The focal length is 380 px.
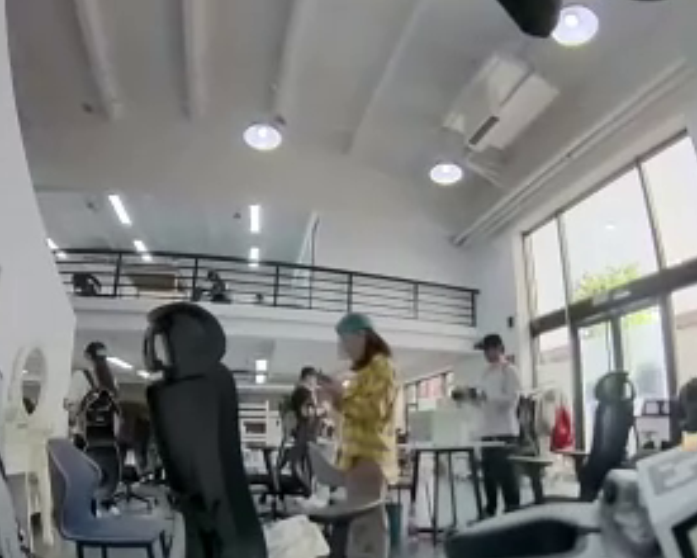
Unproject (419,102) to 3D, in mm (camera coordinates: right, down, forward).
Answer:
(1030, -2790, 5991)

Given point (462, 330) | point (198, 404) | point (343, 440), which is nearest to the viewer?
point (198, 404)

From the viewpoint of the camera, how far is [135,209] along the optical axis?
7.580 metres

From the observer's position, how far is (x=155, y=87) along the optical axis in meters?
5.955

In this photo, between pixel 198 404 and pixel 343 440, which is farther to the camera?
pixel 343 440

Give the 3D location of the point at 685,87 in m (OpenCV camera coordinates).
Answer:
(3.800, -2.605, 3.566)

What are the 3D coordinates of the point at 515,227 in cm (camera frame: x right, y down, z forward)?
(291.9, -102.9, 657.1)

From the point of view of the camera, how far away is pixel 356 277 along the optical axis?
6.856 metres

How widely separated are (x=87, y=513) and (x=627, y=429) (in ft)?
8.543

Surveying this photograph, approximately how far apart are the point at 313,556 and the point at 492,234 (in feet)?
22.761

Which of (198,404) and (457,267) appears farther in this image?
(457,267)

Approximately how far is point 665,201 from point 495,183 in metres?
2.770

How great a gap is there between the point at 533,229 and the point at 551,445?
12.403ft

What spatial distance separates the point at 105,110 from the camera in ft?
19.580

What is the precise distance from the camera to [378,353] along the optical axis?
189.8cm

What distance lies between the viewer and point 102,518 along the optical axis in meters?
1.486

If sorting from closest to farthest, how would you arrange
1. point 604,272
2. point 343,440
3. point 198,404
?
point 198,404 → point 343,440 → point 604,272

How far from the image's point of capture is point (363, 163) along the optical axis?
7.385 metres

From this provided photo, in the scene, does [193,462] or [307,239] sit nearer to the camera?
[193,462]

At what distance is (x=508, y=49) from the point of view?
15.915 feet

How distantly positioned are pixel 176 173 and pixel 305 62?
2.806 metres

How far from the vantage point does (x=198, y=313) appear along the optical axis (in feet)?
3.039

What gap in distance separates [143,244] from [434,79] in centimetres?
704.8
